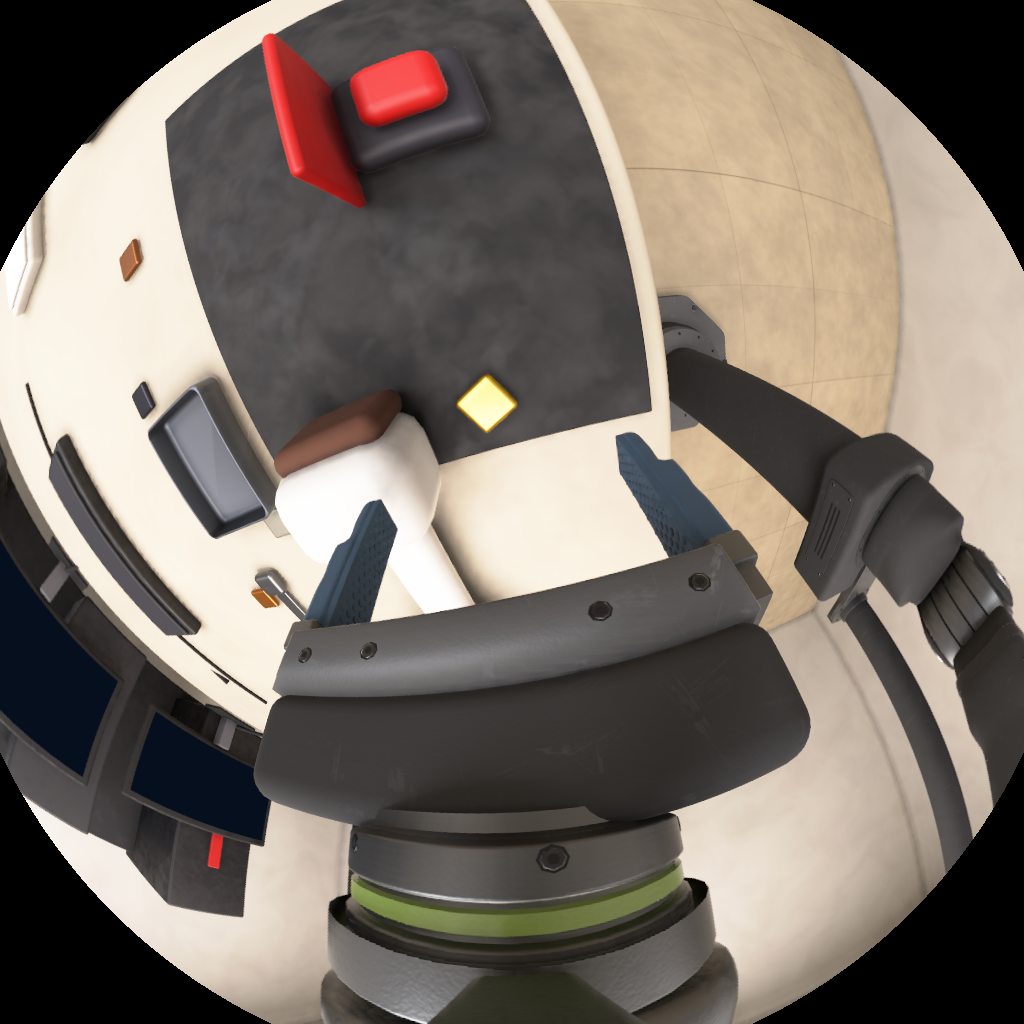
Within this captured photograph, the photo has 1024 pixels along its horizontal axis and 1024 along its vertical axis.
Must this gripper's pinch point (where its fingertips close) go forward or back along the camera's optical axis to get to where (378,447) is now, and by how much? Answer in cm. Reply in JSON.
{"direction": "forward", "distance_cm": 2.1}

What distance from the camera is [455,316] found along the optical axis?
0.199 meters

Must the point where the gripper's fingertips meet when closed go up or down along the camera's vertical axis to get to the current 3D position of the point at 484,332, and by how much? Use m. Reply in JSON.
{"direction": "up", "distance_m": 0.108}

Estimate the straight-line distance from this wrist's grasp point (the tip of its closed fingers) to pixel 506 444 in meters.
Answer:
0.110

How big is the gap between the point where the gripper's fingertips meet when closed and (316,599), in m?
0.091

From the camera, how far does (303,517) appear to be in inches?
7.02

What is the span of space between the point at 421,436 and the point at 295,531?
104 millimetres

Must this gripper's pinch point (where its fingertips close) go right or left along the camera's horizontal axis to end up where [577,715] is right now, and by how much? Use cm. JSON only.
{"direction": "right", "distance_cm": 1.6}

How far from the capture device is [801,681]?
163.5 centimetres

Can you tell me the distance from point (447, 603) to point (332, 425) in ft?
0.622

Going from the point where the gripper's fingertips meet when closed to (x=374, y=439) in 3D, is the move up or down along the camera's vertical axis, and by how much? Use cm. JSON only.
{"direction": "up", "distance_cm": 2.8}

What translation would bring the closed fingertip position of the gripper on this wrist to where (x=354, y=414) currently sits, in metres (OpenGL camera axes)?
(-0.085, 0.044, -0.023)

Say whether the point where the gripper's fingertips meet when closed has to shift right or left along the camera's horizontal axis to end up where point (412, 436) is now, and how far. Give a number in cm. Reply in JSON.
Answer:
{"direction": "left", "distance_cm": 5.6}

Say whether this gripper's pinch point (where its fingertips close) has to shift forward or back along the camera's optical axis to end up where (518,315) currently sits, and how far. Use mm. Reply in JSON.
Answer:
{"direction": "forward", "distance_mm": 47}

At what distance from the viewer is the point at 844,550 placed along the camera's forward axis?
28.1 cm

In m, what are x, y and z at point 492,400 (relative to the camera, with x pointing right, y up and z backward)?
(-0.014, 0.077, -0.228)

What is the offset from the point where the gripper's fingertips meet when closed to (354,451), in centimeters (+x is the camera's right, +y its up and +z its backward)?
(-8.1, 2.1, -2.0)

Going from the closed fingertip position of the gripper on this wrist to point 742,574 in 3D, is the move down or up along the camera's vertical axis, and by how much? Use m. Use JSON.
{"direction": "down", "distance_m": 0.028}

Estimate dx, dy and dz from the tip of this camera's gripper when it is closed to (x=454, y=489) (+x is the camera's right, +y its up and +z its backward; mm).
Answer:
(-42, 6, -129)

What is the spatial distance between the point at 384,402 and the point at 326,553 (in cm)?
10.3
